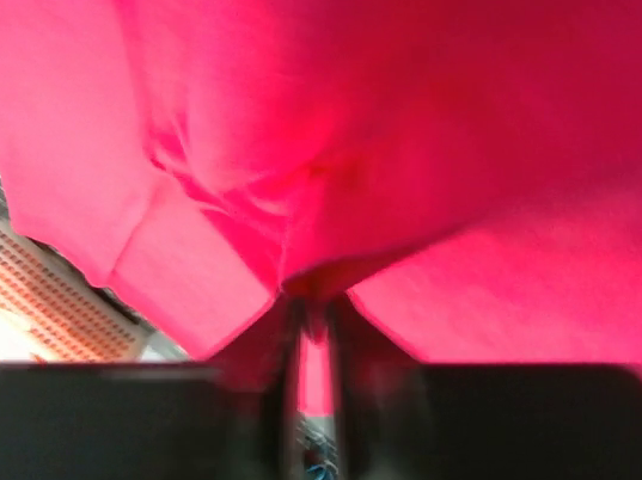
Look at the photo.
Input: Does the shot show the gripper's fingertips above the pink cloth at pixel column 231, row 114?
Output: No.
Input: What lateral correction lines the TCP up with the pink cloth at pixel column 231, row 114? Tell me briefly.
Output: 26 millimetres to the left.
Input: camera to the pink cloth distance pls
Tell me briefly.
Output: Looks like 148 millimetres.
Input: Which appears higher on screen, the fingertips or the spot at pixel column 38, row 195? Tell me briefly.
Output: The spot at pixel column 38, row 195 is higher in the photo.
